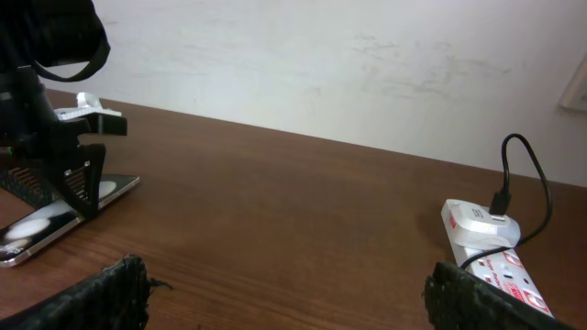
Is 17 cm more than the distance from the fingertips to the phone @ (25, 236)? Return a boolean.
False

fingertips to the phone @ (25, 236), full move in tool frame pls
27.2 cm left, 12.1 cm down, 16.9 cm forward

